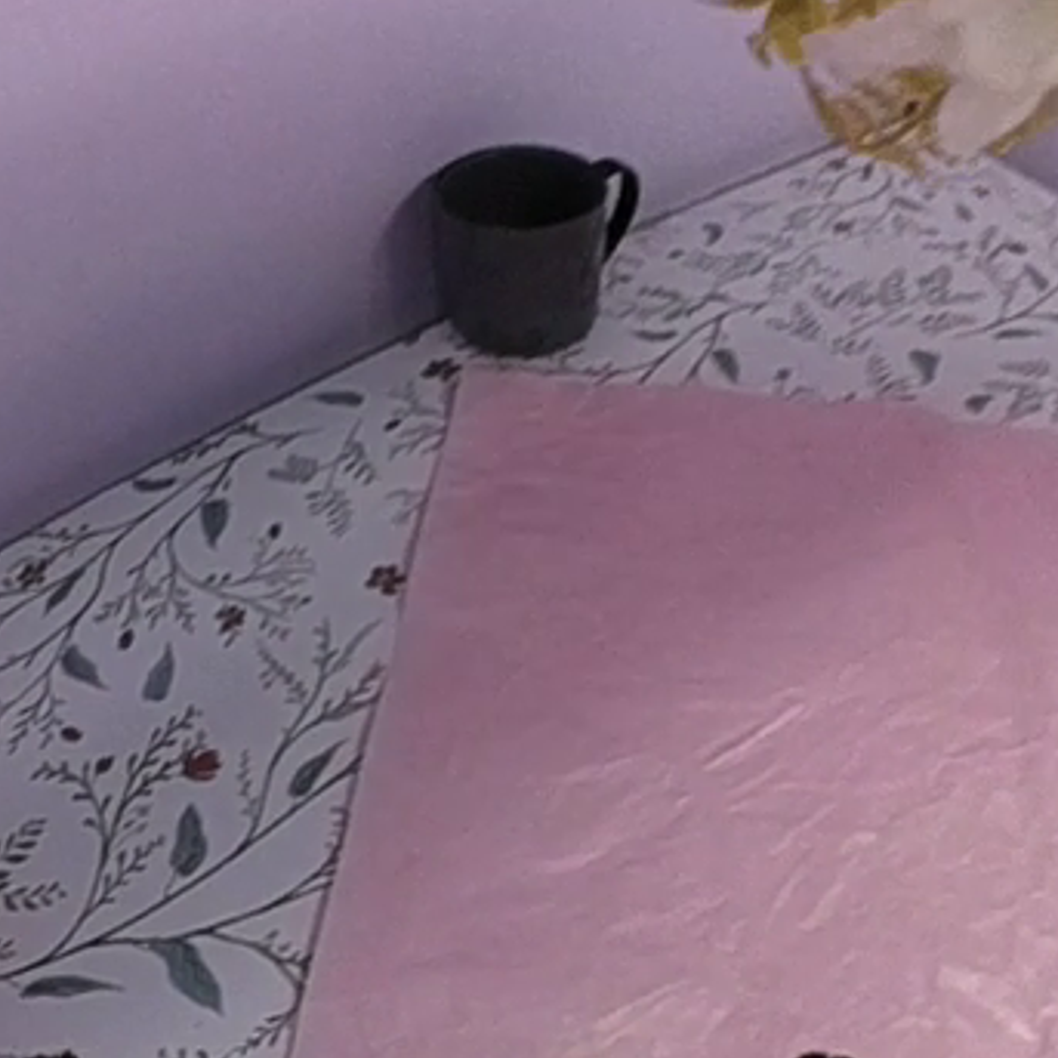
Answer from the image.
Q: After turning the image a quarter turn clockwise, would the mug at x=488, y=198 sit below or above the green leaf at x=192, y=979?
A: below
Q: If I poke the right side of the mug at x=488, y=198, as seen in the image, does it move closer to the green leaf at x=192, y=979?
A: yes
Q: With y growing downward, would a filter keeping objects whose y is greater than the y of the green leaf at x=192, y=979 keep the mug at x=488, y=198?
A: no
